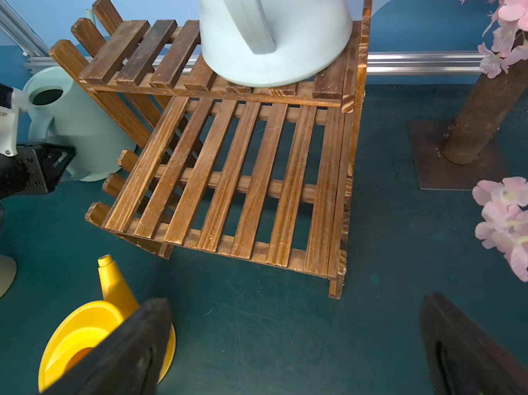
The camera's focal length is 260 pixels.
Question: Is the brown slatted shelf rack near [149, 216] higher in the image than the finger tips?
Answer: Yes.

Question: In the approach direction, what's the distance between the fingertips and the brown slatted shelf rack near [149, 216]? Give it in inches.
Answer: 8 inches.

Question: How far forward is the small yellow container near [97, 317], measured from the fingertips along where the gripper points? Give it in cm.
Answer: 14 centimetres.

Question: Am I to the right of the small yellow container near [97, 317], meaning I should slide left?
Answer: Yes.

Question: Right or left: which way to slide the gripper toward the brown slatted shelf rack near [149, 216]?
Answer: Left.

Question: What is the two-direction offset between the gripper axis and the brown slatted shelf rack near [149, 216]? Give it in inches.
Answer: 7 inches to the left, 4 inches down.

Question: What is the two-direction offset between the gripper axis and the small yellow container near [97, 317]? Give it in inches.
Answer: 9 inches to the left, 8 inches down.

